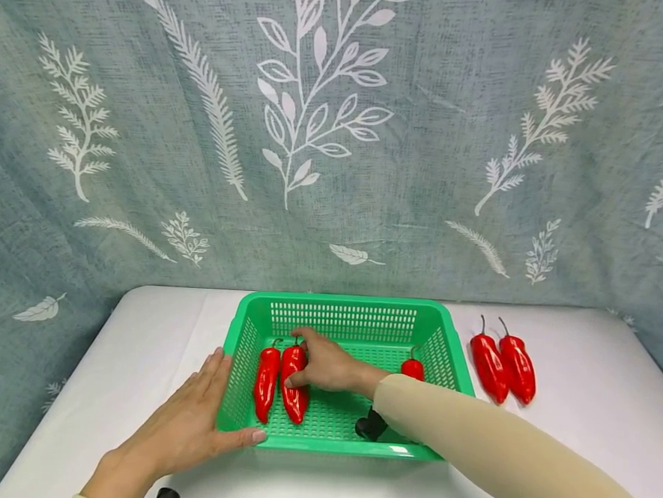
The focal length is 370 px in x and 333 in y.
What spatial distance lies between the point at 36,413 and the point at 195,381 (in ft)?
1.024

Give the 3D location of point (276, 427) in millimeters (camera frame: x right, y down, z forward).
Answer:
(-82, 295, 548)

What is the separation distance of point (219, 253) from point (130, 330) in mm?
229

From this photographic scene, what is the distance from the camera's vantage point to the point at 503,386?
600 millimetres

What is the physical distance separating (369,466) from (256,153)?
0.501 m

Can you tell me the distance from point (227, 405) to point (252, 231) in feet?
1.002

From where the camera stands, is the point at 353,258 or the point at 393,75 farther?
the point at 353,258

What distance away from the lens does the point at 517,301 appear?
0.752 metres

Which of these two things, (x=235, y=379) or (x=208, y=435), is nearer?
(x=208, y=435)

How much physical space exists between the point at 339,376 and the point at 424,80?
16.55 inches

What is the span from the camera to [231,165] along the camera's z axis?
0.532 meters

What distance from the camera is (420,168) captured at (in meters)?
0.523

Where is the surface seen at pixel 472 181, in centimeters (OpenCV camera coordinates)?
(19.3, -10.3, 51.6)

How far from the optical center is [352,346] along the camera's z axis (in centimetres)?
67.3

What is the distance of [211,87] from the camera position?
1.428 ft

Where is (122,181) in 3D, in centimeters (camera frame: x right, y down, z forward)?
(-33.0, -11.9, 57.3)

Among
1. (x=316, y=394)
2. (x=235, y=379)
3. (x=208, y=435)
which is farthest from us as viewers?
(x=316, y=394)

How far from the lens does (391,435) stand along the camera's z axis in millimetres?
478

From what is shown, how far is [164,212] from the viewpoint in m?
0.612

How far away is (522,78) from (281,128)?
0.967 ft

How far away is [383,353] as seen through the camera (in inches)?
25.68

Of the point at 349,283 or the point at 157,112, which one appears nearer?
the point at 157,112

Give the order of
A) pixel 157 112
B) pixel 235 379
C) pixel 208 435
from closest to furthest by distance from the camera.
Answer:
pixel 208 435, pixel 157 112, pixel 235 379
